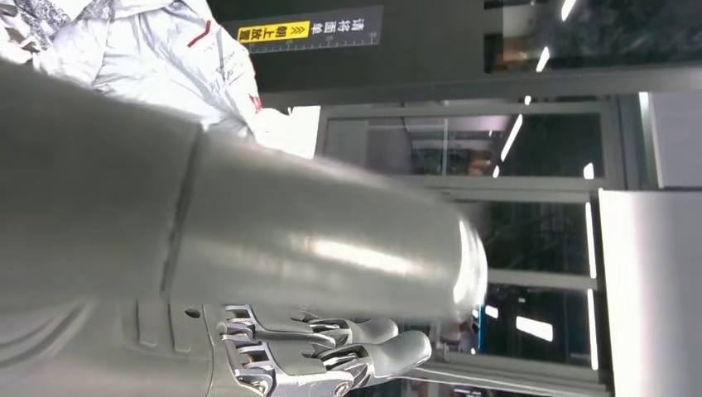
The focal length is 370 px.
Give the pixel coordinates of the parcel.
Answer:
[165, 50]

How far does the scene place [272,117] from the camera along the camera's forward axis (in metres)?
0.616
